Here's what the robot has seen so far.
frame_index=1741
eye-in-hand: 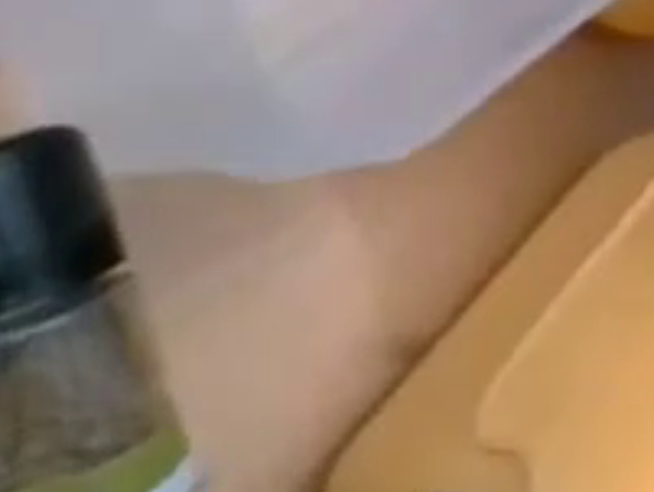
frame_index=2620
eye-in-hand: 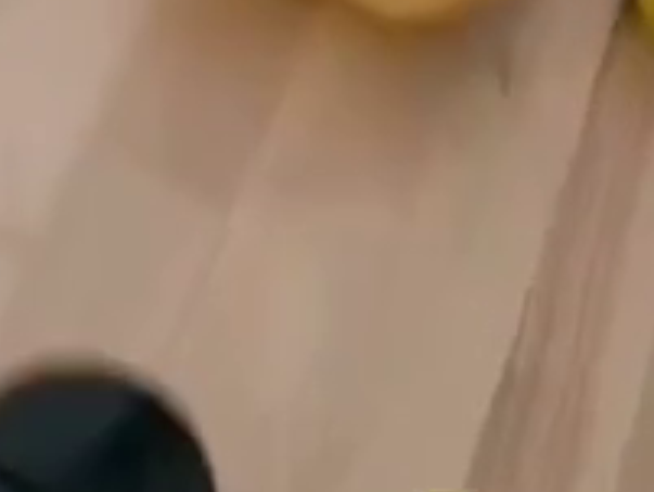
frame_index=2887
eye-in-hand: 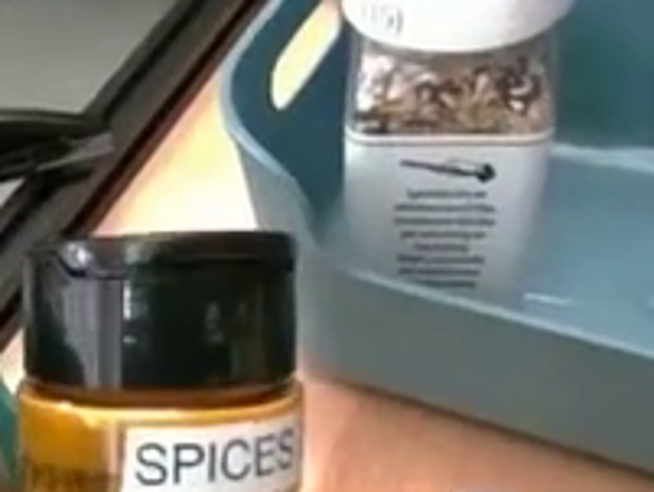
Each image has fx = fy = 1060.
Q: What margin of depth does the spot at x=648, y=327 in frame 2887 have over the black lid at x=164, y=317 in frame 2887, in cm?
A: About 14.8 cm
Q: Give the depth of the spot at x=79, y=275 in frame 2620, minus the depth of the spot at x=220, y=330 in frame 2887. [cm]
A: 12.2 cm
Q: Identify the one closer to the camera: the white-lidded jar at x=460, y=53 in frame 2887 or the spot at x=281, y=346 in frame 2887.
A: The spot at x=281, y=346 in frame 2887
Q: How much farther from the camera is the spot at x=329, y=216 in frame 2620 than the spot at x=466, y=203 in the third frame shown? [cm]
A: 7.5 cm
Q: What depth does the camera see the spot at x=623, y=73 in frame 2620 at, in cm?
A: About 39.5 cm
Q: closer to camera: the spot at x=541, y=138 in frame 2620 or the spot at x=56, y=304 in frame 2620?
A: The spot at x=56, y=304 in frame 2620
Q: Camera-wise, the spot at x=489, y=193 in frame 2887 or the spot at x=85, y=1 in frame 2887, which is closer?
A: The spot at x=489, y=193 in frame 2887
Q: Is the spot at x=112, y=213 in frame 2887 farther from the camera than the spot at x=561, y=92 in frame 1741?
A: Yep
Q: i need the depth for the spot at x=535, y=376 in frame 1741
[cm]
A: About 24.3 cm
